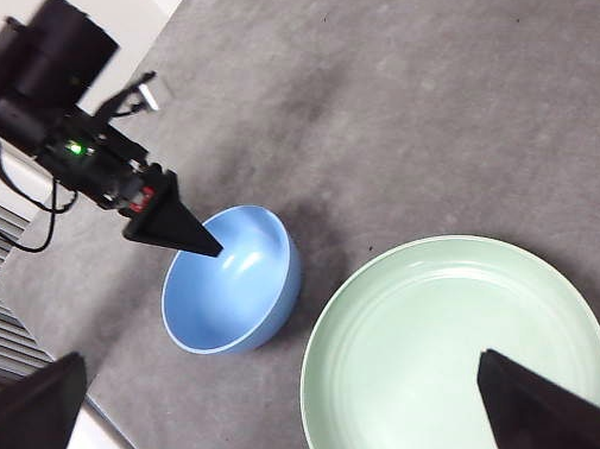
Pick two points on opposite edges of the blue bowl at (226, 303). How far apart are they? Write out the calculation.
True size ≈ 12.9 cm
Edge pixels: (176, 342), (286, 232)
Size in the image = √((286 − 176)² + (342 − 232)²) = 156 px
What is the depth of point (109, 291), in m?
0.62
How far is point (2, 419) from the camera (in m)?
0.09
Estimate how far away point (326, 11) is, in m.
0.64
